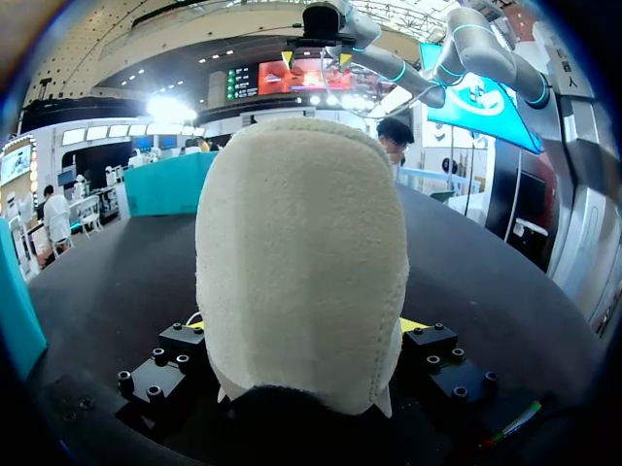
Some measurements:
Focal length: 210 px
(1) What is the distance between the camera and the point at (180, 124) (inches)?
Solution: 192.4
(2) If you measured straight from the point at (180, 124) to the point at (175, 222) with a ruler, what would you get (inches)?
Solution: 273.3
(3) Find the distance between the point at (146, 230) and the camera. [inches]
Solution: 12.8
